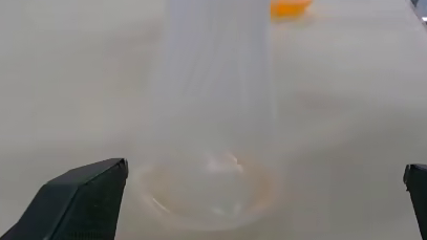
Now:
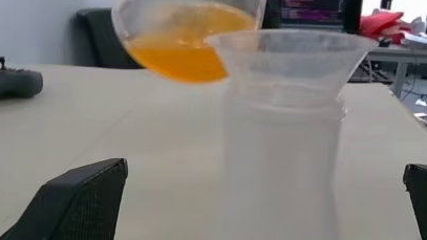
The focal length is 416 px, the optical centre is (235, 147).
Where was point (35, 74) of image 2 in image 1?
out of view
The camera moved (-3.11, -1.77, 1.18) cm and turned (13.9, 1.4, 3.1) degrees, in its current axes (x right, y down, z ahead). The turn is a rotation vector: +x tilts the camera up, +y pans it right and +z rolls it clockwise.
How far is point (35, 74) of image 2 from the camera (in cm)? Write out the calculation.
In image 1: out of view, so can't triangulate
Depth by eye ≈ 62.2 cm
